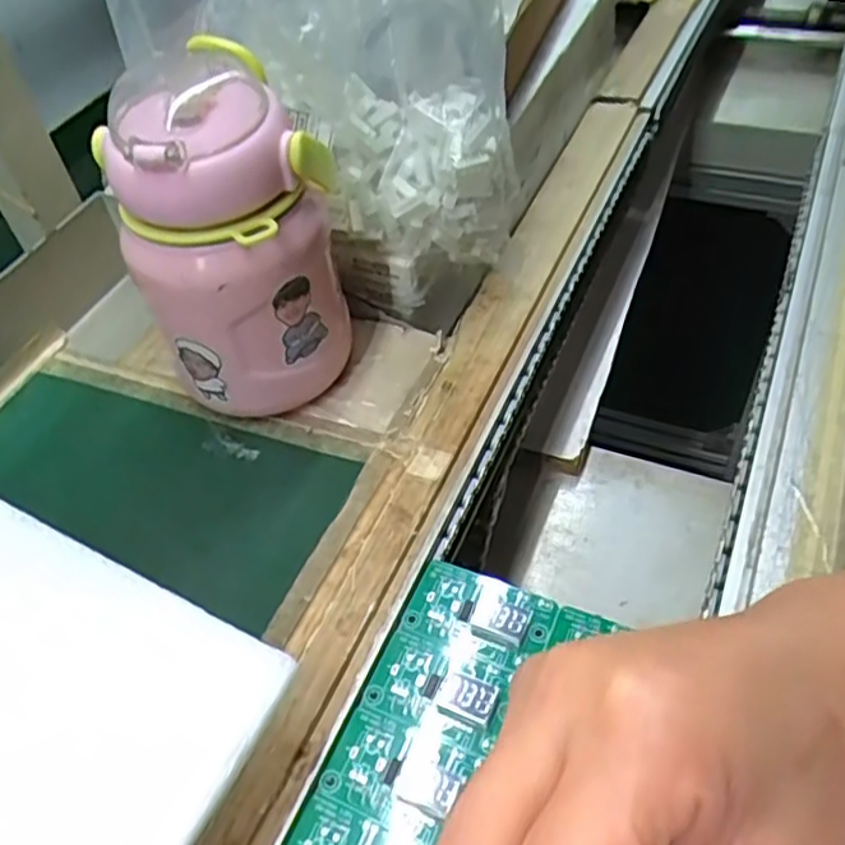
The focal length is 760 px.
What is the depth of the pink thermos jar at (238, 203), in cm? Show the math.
Edges: (154, 55), (324, 393)
True span ≈ 18.8 cm
Span in the image = √((324 − 154)² + (393 − 55)²) = 378 px
Depth = focal length × true span / span in the image = 760 × 18.8 / 378 = 37.8 cm
